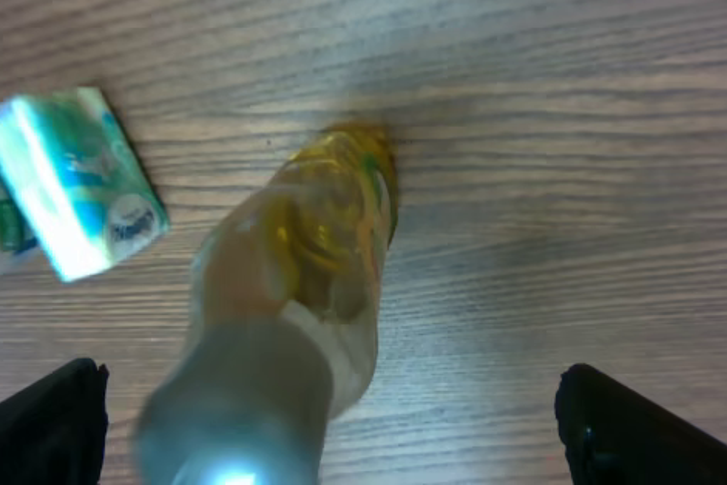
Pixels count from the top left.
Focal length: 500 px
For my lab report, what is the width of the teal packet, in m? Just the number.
0.053
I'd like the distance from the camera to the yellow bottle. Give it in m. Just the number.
0.082
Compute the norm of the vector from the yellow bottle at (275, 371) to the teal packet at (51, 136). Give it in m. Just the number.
0.161
